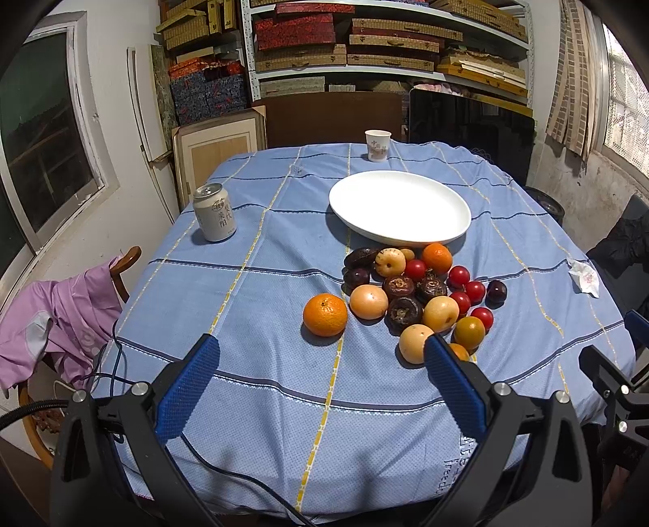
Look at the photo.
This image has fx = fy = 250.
If your eyes travel down the frame, which of the pale yellow round fruit at (413, 337) or the paper cup is the final one they meet?
The pale yellow round fruit

Would a stick that only spans the distance from the camera to the pale yellow round fruit at (413, 337) be long enough to touch the paper cup from the camera?
No

If the camera focused exactly on the orange at (325, 311), would the paper cup be blurred because it lies in front of the focus or behind the focus?
Behind the focus

A curtain is raised over the photo from its bottom edge. Which of the paper cup or the orange at (325, 311) gets covered first?
The orange

